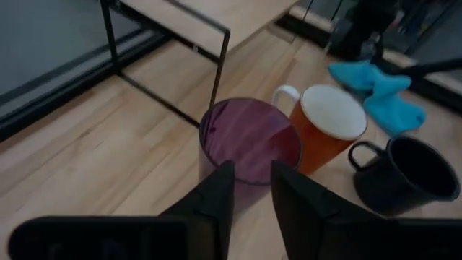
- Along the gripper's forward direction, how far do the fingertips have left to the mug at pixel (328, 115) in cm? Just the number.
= 19.1
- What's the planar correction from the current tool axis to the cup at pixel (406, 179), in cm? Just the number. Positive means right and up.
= [21.4, -10.4]
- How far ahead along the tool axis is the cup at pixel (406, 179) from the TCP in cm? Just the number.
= 16.4
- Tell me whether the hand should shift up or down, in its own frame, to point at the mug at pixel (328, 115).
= down
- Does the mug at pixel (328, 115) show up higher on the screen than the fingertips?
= yes
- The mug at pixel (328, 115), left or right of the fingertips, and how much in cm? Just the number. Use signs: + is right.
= 11.1
